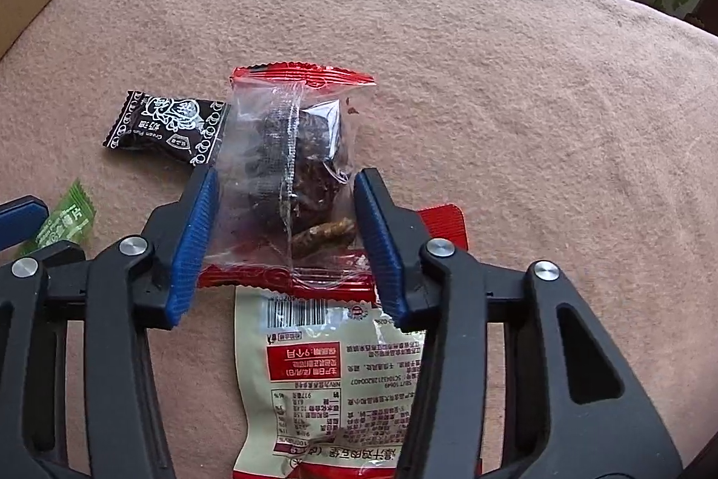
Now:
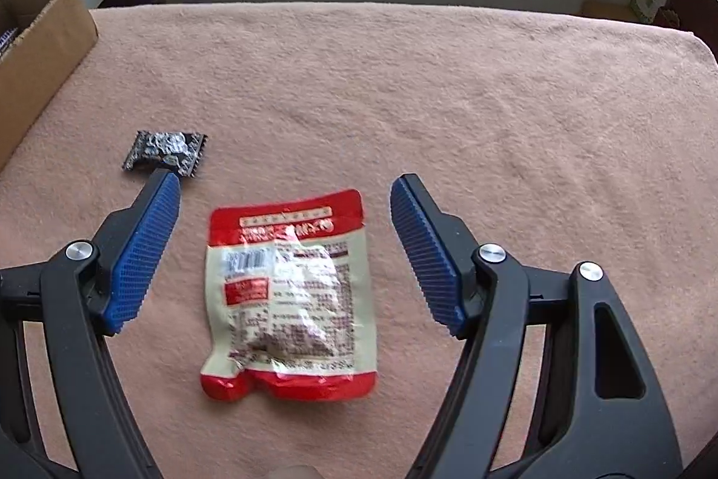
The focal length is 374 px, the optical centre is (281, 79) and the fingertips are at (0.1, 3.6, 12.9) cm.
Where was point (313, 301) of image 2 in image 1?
[401, 374]
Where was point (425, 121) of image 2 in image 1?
[528, 111]
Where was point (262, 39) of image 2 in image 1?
out of view
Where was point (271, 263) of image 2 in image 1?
[340, 320]
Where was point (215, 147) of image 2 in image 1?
[245, 125]
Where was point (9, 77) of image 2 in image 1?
out of view
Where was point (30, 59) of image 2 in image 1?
out of view
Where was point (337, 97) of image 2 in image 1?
[418, 65]
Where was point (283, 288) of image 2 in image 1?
[362, 358]
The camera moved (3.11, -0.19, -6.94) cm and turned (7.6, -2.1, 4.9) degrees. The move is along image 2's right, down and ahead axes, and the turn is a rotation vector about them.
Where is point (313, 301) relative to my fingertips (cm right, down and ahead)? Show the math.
In image 1: (401, 374)
Lens distortion: too large to triangulate
Depth ~ 13.4 cm
Right of the camera ~ 1.3 cm
Down from the camera ~ 9.2 cm
Offset = (right, down, depth) - fingertips = (1.3, 9.2, 13.4) - (0.1, 3.6, 12.9) = (1.2, 5.6, 0.5) cm
Between the fingers? no
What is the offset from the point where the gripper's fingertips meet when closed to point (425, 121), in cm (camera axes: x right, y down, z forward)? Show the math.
In image 1: (528, 111)
Lens distortion: too large to triangulate
Depth ~ 19.5 cm
Right of the camera ~ 8.0 cm
Down from the camera ~ 2.3 cm
Offset = (right, down, depth) - fingertips = (8.0, 2.3, 19.5) - (0.1, 3.6, 12.9) = (7.9, -1.3, 6.6) cm
Between the fingers? no
